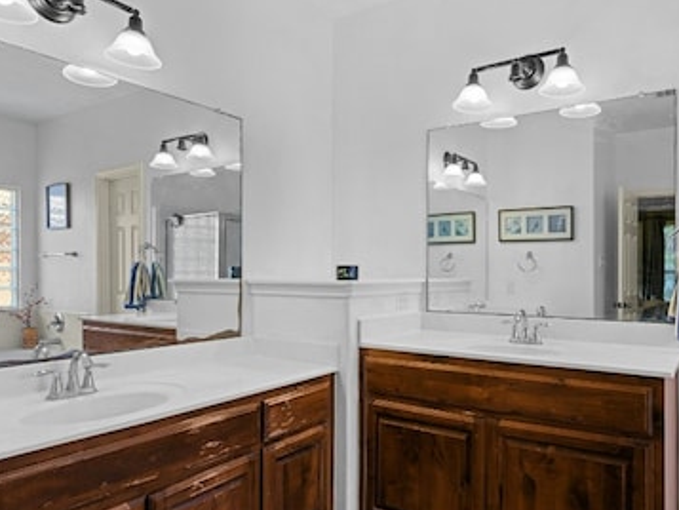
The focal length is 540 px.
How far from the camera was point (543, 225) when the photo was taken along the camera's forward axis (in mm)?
2464

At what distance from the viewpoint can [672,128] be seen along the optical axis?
2.11 metres

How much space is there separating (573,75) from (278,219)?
1.59 m

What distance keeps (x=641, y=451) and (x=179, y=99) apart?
90.1 inches

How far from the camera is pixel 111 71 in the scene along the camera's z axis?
2235 millimetres

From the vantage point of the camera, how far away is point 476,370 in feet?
6.70

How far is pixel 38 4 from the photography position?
2003 mm

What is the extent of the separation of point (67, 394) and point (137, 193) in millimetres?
828

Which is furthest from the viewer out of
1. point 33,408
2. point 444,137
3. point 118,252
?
point 444,137

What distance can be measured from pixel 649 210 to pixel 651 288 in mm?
332

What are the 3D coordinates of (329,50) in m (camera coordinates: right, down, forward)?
(-0.04, -1.21, 3.29)

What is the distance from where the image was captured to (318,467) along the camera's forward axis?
228cm

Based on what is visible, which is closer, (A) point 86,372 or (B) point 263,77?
(A) point 86,372

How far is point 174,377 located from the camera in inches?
87.3

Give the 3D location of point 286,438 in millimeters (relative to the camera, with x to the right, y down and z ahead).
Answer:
(-199, 723, 2125)

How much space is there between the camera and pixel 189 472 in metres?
1.77

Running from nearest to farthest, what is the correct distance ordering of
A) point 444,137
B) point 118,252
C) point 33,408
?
1. point 33,408
2. point 118,252
3. point 444,137

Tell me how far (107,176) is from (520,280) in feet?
6.04

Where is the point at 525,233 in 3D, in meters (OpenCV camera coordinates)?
(0.91, -0.10, 2.52)

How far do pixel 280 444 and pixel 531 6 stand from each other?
2280 mm

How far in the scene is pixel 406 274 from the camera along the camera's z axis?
2.94 m

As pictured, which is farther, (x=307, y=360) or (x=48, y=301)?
(x=307, y=360)
